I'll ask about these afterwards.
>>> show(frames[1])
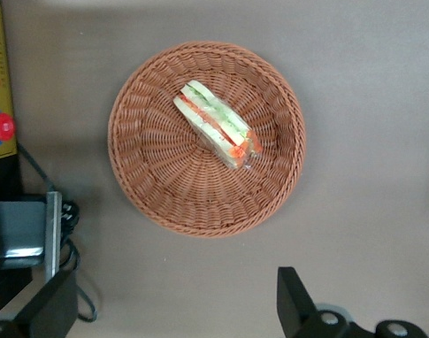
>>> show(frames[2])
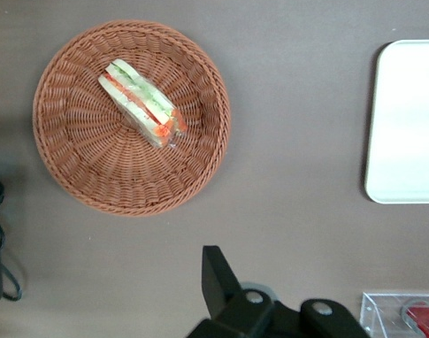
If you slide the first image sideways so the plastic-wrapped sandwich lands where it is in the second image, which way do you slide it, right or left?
Left.
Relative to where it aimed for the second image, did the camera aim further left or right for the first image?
Left.
